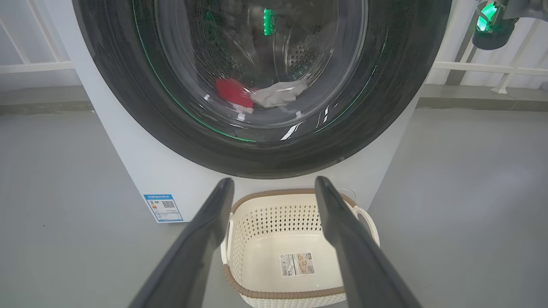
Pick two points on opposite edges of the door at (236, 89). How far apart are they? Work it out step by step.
True size ≈ 46.1 cm
Edges: (111, 89), (418, 89)
Apparent size = 418 - 111 = 307 px
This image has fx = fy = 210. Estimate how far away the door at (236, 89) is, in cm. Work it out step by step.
Depth = focal length · true size / apparent size = 210 · 46.1 / 307 = 31.5 cm
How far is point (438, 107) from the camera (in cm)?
119.5
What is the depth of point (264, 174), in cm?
41.4
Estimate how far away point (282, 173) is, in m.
0.41
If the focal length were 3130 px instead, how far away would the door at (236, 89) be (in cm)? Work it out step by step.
Depth = focal length · true size / apparent size = 3130 · 46.1 / 307 = 470.0 cm
